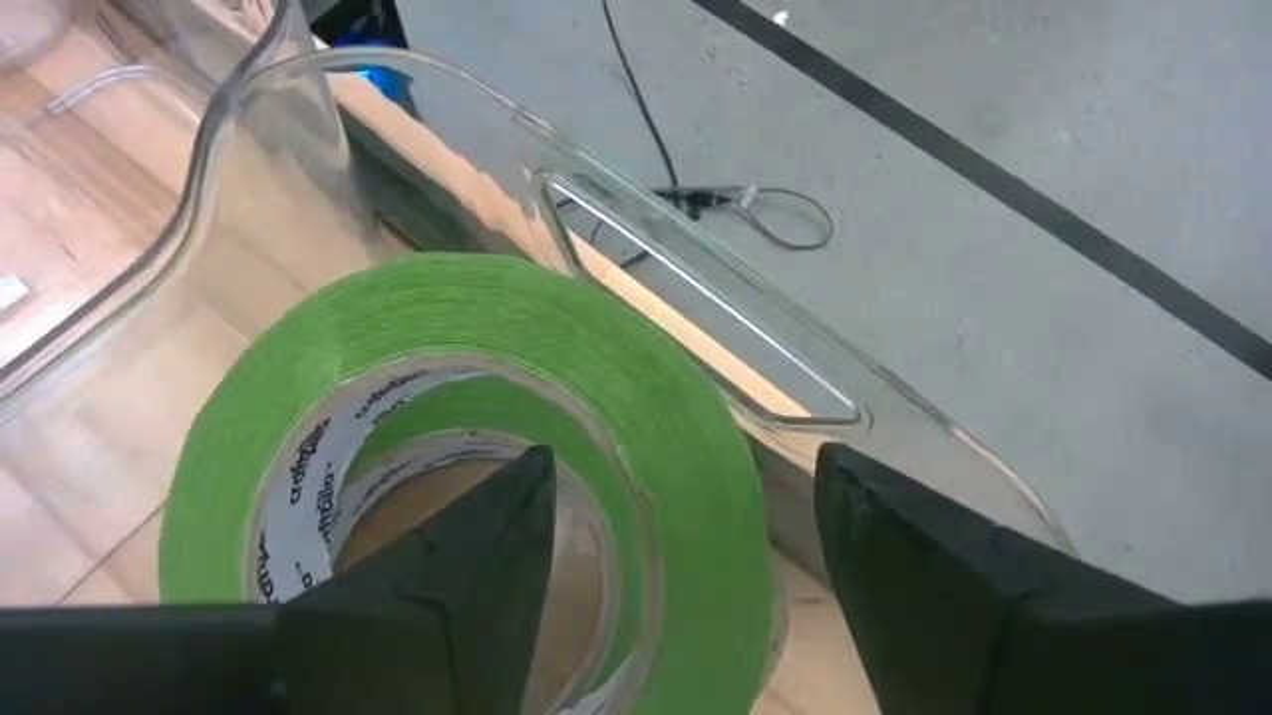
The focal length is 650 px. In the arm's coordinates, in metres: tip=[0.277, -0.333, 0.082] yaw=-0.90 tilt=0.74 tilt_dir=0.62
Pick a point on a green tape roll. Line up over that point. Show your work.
Green tape roll: at (452, 358)
Spot straight below the gripper: (688, 481)
Error right in the image ≈ -0.045 m
Error up in the image ≈ 0.023 m
Image right, in the arm's axes = (cos(yaw), sin(yaw)) = (cos(-0.90), sin(-0.90)) = (0.622, -0.783)
Image up, in the arm's axes = (-sin(yaw), cos(yaw)) = (0.783, 0.622)
Move = error right * image right + error up * image up = -0.045 * (0.622, -0.783) + 0.023 * (0.783, 0.622) = (-0.010, 0.050) m
Goal = tip + move = (0.277, -0.333) + (-0.010, 0.050) = (0.267, -0.283) m
Length of the move = sqrt((-0.010)^2 + 0.050^2) = 0.051 m
Lined up before moving (within 0.02 m)? 0.051 >= 0.02, so no
